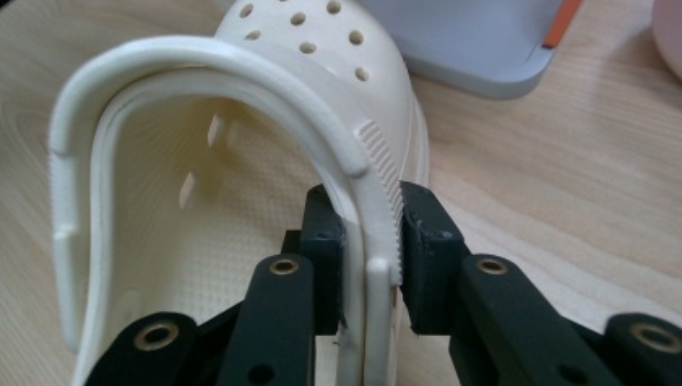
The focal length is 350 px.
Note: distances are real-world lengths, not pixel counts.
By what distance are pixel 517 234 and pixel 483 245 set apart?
1.6 centimetres

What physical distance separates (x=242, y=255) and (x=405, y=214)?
0.104 metres

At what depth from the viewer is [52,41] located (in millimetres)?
313

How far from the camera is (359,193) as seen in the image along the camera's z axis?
7.9cm

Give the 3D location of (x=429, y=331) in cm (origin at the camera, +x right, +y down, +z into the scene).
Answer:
(1.9, 3.1, 7.8)

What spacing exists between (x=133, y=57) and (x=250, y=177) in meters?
0.103

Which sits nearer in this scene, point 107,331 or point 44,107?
point 107,331

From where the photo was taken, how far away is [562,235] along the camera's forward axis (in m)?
0.151

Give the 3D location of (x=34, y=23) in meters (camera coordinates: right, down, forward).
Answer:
(-0.293, -0.162, 0.334)

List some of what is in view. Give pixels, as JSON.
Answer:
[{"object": "clog", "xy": [239, 120]}]

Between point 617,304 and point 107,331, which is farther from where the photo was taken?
point 617,304

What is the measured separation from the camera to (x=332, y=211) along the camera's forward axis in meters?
0.087

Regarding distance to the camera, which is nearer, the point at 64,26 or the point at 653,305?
the point at 653,305

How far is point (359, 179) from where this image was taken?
0.078 m

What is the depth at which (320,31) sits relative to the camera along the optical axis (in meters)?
0.124

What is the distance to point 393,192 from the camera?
0.084m

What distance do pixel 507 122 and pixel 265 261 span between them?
6.22 inches

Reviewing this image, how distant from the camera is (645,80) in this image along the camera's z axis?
17.7 centimetres
